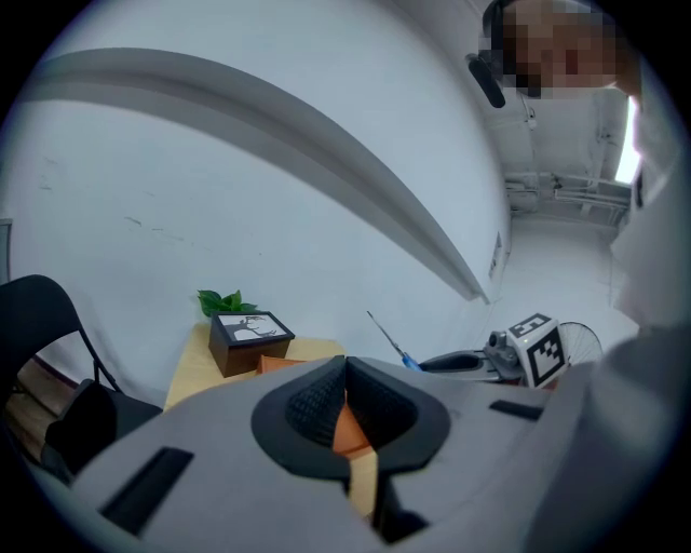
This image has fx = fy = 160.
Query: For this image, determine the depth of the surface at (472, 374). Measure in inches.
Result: 6.1
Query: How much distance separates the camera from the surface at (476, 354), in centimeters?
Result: 19.4
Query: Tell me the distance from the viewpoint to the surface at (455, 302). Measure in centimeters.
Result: 146.1
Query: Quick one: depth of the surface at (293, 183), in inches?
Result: 20.4
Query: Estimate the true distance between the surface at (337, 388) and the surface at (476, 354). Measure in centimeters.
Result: 23.4
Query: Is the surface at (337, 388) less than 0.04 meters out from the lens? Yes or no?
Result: no
